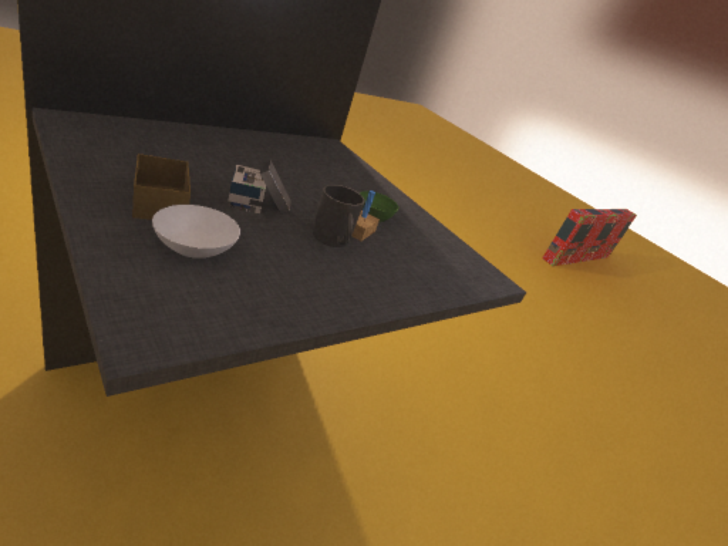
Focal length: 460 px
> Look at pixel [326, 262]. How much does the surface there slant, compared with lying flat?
approx. 0 degrees
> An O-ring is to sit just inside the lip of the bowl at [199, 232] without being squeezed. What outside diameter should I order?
approx. 5.0 inches
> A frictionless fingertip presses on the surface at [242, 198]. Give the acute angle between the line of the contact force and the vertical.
approx. 90 degrees
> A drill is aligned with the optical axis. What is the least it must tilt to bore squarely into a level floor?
approx. 59 degrees
